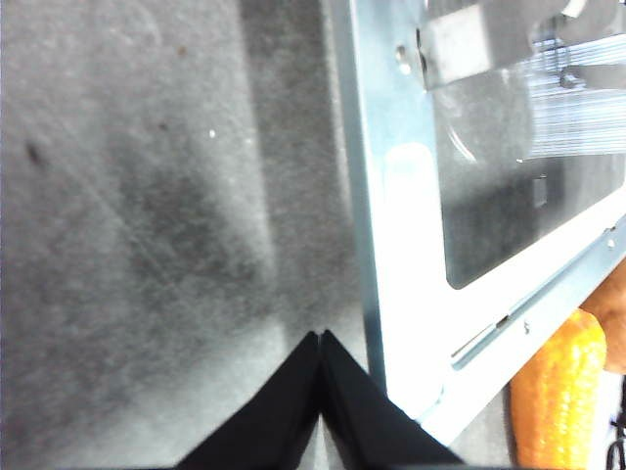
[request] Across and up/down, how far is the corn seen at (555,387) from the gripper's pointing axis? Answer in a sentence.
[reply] The gripper should go 125 mm to the right and 89 mm down.
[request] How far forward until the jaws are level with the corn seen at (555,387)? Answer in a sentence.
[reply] To be level with the corn seen at (555,387), the gripper must still advance 91 mm.
